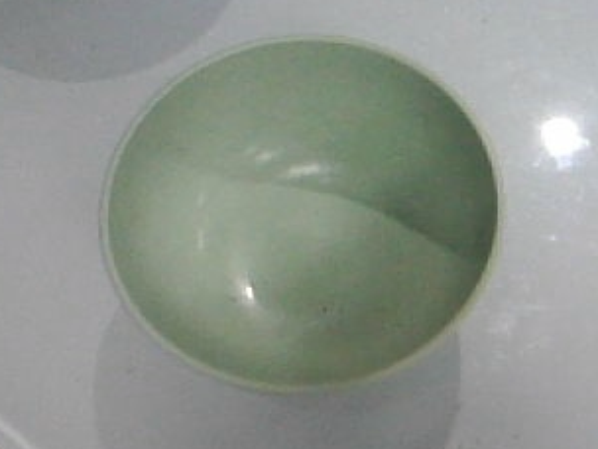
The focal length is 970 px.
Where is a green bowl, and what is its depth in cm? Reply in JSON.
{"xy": [301, 205], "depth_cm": 37.2}
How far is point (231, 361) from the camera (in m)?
0.327
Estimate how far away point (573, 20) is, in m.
0.423
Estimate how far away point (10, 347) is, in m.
0.365
